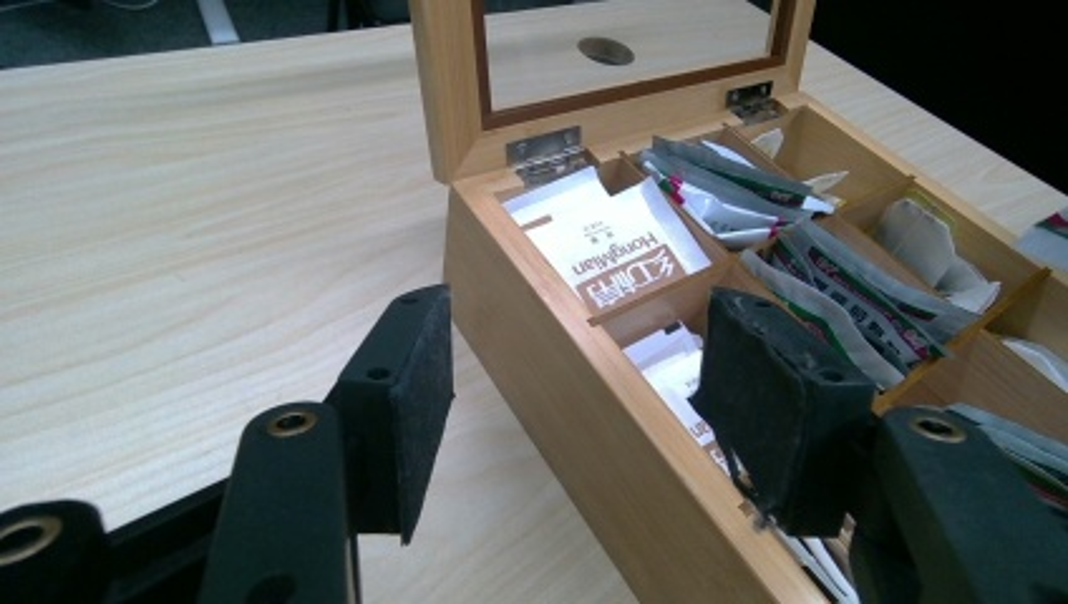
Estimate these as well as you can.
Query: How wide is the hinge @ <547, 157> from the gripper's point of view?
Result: Approximately 0.020 m.
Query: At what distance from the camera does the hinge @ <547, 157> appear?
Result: Approximately 0.231 m.
